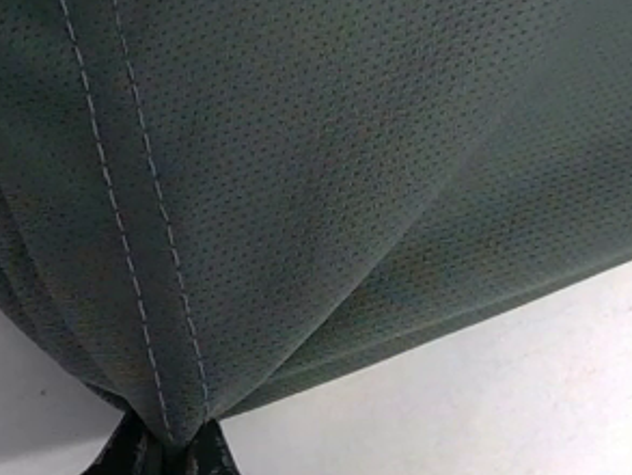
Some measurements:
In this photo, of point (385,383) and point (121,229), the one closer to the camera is point (121,229).
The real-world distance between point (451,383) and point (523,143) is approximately 5.2 centimetres.
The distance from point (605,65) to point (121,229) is 8.9 centimetres.
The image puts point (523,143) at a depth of 15.3 centimetres.
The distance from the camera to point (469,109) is 13.7 centimetres.
